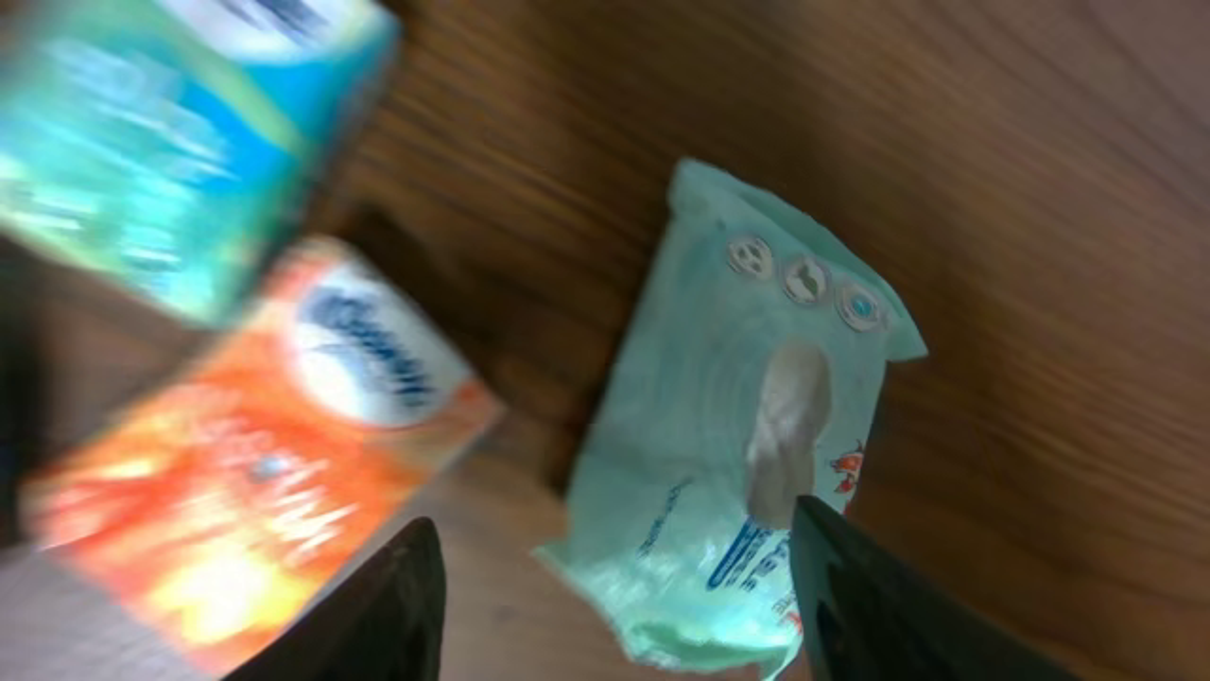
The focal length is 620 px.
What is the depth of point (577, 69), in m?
0.168
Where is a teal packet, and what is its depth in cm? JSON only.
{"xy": [770, 328], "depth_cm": 14.4}
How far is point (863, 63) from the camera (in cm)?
19.6
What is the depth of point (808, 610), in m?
0.087
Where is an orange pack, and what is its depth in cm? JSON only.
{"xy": [212, 509], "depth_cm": 11.3}
